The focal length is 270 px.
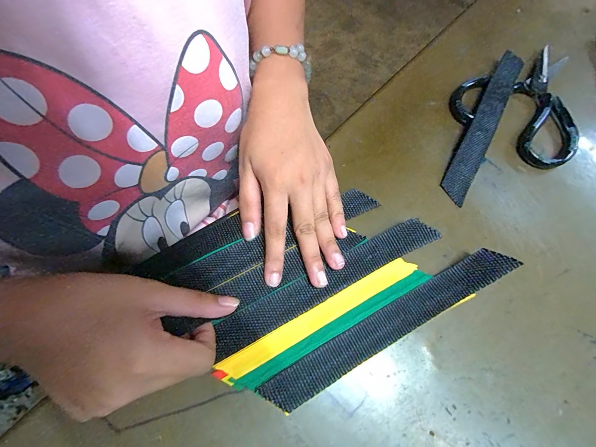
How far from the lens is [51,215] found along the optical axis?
18.3 cm

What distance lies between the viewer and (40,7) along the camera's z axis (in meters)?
0.13

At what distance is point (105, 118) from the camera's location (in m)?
0.17

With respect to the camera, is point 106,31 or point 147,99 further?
point 147,99

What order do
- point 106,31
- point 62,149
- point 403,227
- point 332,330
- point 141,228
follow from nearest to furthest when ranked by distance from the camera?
point 106,31, point 62,149, point 332,330, point 403,227, point 141,228

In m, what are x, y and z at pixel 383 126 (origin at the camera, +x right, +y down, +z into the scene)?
(0.093, -0.106, 0.295)

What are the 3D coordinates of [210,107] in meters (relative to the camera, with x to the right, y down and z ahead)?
(-0.066, -0.087, 0.204)

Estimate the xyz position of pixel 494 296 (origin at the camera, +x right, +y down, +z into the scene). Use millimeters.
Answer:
(167, 62, 230)

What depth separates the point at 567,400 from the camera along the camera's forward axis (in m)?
0.20

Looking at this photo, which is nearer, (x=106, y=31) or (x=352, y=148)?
(x=106, y=31)

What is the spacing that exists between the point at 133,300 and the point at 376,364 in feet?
0.57

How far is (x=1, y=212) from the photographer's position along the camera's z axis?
16.1 centimetres

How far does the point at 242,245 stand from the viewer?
0.25 metres

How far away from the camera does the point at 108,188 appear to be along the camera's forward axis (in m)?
0.20

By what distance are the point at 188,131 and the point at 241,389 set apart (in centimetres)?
19.6

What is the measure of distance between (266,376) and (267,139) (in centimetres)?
18.1

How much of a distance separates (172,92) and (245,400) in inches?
8.60

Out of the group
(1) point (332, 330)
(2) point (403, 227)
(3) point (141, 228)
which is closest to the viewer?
(1) point (332, 330)

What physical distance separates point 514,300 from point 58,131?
0.35 metres

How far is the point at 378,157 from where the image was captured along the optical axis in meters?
0.28

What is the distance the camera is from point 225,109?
0.21 metres

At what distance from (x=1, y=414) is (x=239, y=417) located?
57.5 cm
